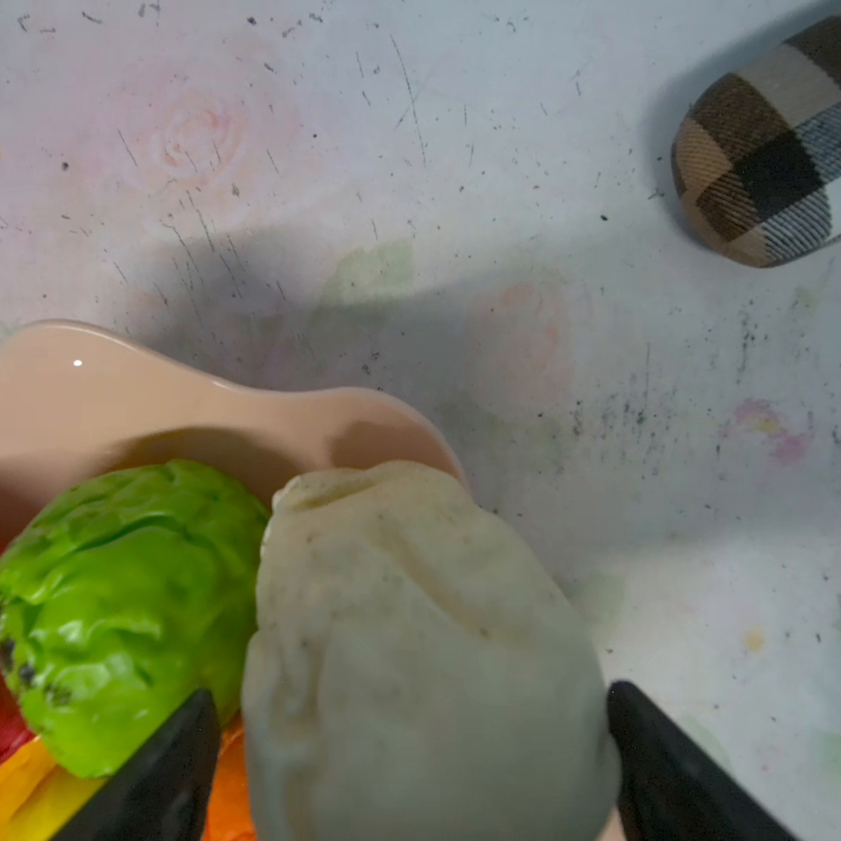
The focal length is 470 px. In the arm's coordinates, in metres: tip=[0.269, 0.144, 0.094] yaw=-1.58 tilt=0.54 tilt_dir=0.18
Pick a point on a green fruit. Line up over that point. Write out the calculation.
Green fruit: at (122, 605)
Going straight down, the gripper lands at: (427, 594)
Gap right in the picture ≈ -0.061 m
Gap up in the picture ≈ 0.015 m, after correcting for the viewing angle (in raw pixels, the point is below the landing spot)
Picture right, in the arm's axes = (cos(yaw), sin(yaw)) = (cos(-1.58), sin(-1.58)) = (-0.009, -1.000)
Picture up, in the arm's axes = (-sin(yaw), cos(yaw)) = (1.000, -0.009)
Move = gap right · picture right + gap up · picture up = -0.061 · (-0.009, -1.000) + 0.015 · (1.000, -0.009) = (0.016, 0.061) m
Goal = tip + move = (0.269, 0.144) + (0.016, 0.061) = (0.285, 0.205) m
Length of the move = √(0.016² + 0.061²) = 0.063 m
Lined up to begin with (within 0.02 m)? 0.063 ≥ 0.02, so no
